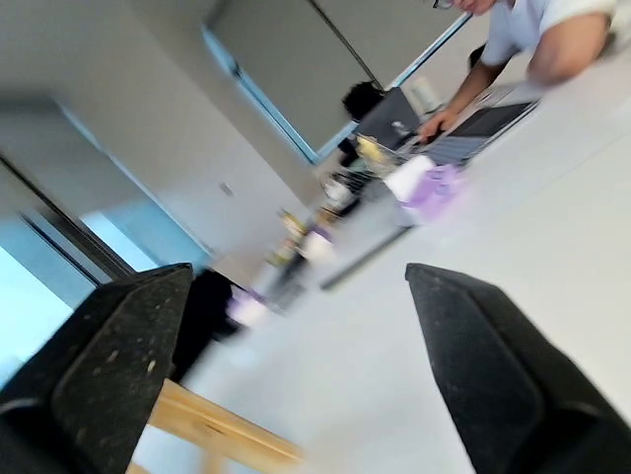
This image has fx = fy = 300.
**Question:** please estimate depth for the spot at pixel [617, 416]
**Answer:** 43 mm

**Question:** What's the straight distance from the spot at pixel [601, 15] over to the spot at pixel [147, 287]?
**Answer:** 885 mm

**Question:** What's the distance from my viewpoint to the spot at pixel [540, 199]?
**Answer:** 383 mm

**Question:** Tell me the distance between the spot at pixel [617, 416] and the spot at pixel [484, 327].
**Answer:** 23 mm

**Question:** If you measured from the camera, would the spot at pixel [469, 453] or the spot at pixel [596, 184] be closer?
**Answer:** The spot at pixel [469, 453]

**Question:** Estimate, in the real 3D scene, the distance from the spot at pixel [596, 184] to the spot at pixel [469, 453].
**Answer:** 410 mm

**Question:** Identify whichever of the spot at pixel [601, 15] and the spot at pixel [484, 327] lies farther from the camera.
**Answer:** The spot at pixel [601, 15]

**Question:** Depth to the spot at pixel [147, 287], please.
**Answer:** 75 mm

